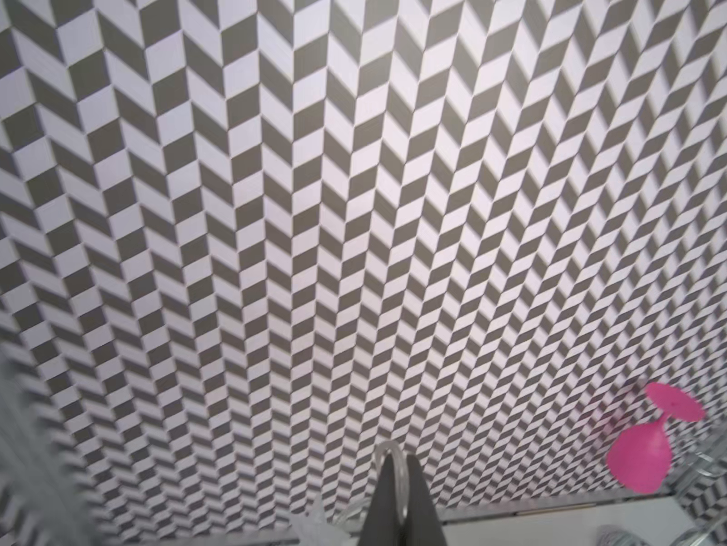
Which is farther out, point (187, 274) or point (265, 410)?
point (265, 410)
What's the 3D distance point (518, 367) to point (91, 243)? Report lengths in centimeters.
54.3 cm
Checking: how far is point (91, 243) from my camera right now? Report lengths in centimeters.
31.5 cm
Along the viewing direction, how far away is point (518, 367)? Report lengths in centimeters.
44.8 cm
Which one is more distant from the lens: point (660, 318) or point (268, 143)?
point (660, 318)
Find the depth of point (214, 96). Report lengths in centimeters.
26.7 cm
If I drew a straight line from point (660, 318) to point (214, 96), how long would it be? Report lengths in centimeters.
62.6 cm
